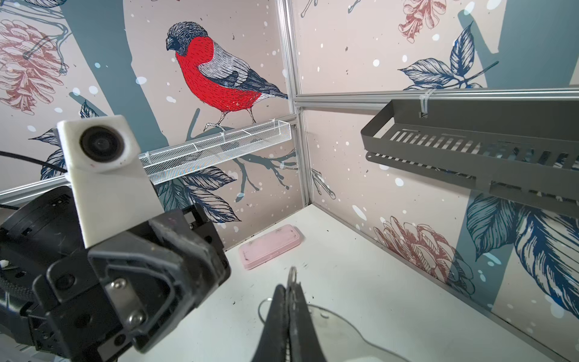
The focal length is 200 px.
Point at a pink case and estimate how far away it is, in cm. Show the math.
Position in the image: (271, 246)
Endpoints: (241, 259), (300, 231)
Size in pixels = √((300 − 241)² + (259 − 231)²) = 65 px
Actual size ≈ 21.4 cm
Depth = focal length × actual size ÷ size in pixels = 200 × 21.4 ÷ 65 = 65.8 cm
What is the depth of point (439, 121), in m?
0.39
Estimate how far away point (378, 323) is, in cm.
45.5
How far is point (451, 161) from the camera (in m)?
0.29
